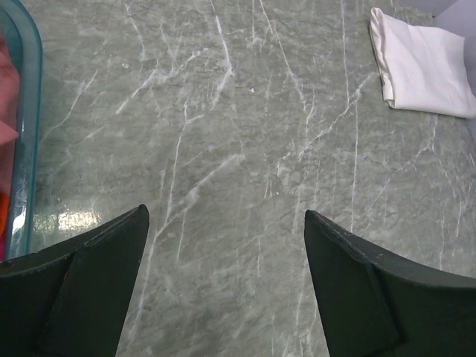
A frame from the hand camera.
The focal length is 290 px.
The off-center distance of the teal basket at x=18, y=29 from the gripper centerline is 17.7 centimeters to the left.
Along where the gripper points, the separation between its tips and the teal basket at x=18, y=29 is 16.5 centimeters.
